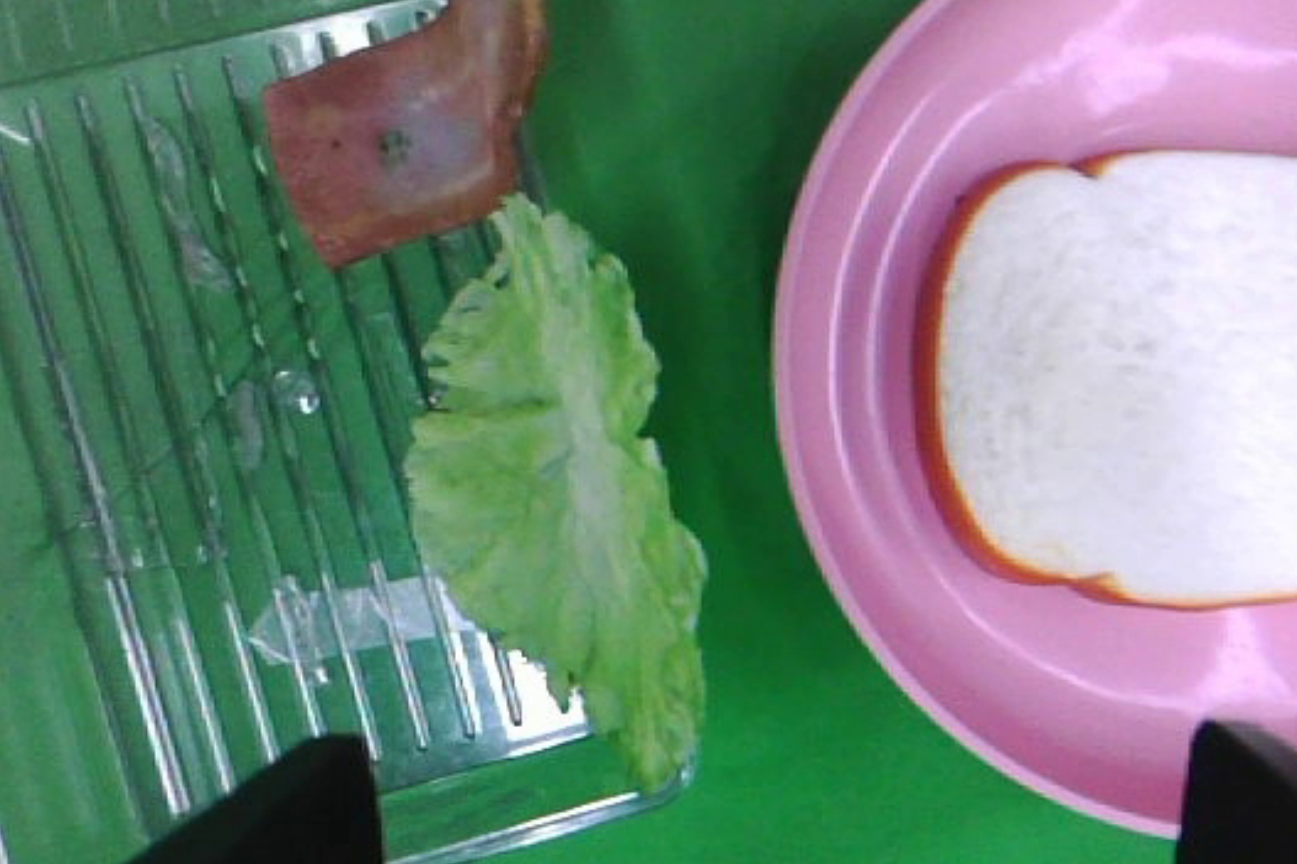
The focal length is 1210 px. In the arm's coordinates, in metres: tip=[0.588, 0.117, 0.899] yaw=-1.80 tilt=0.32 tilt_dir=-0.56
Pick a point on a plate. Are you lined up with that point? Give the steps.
Plate: at (1069, 57)
Spot straight below the gripper: (712, 654)
Gap right in the picture ~ 0.085 m
Gap up in the picture ~ 0.124 m
Picture right, in the arm's axes = (cos(yaw), sin(yaw)) = (cos(-1.80), sin(-1.80)) = (-0.227, -0.974)
Picture up, in the arm's axes = (-sin(yaw), cos(yaw)) = (0.974, -0.227)
Move = gap right * picture right + gap up * picture up = 0.085 * (-0.227, -0.974) + 0.124 * (0.974, -0.227) = (0.101, -0.111) m
Goal = tip + move = (0.588, 0.117) + (0.101, -0.111) = (0.689, 0.006) m
Distance to move = sqrt(0.101**2 + (-0.111)**2) = 0.150 m
Lined up (within 0.02 m)? 0.150 >= 0.02, so no
